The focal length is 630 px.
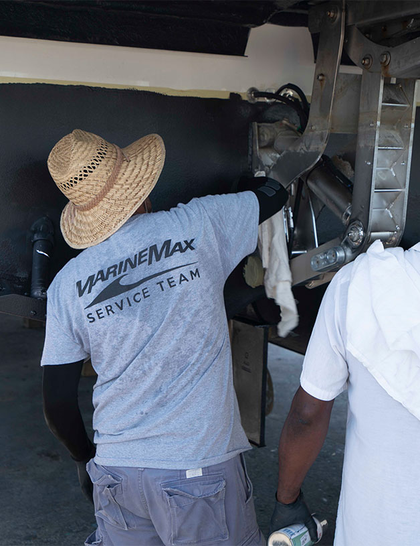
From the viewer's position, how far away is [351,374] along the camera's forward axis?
122 centimetres

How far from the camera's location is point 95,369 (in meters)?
1.63

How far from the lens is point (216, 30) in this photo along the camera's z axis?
1.97 meters

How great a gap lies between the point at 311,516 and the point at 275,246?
822mm

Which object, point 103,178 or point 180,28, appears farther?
point 180,28

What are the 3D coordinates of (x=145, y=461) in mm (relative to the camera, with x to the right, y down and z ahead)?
(-158, 460, 1550)

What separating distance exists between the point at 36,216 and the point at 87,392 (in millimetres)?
2328

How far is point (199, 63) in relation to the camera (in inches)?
78.0

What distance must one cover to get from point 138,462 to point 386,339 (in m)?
0.74

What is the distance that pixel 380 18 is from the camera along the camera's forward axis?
1635 millimetres

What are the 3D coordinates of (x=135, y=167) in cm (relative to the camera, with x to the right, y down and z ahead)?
(-20, -28, 167)

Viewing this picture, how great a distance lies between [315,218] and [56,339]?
100 cm

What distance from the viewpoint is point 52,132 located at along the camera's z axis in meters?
1.85

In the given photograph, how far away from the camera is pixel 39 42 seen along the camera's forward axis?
1.78m

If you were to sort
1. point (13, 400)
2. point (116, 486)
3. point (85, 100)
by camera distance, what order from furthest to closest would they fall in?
point (13, 400) > point (85, 100) > point (116, 486)

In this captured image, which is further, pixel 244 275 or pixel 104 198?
pixel 244 275

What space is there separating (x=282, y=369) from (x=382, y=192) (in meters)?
2.80

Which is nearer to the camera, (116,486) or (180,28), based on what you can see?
(116,486)

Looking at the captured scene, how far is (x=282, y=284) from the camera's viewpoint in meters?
1.99

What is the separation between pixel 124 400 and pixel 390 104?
3.50 ft

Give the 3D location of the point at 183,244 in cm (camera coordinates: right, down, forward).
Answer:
(-7, -7, 157)

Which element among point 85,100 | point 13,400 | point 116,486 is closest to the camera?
point 116,486

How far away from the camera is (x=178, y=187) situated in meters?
2.04
